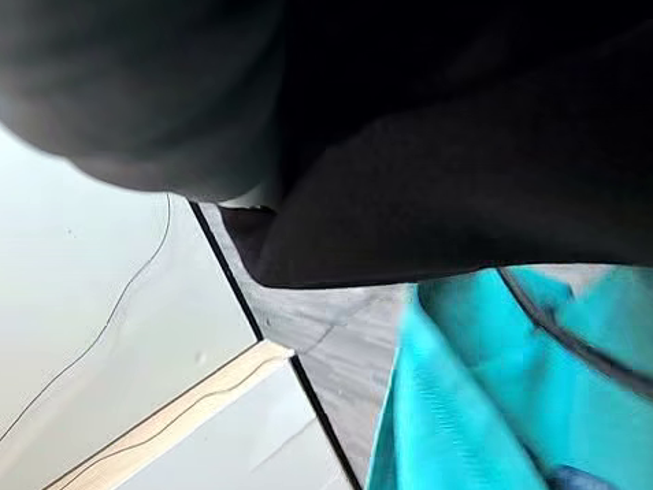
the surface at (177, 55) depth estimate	6.4 cm
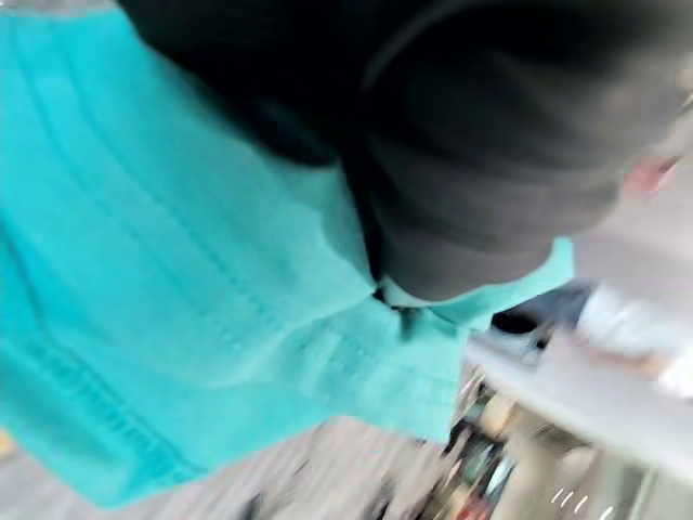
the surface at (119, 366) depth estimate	8.9 cm
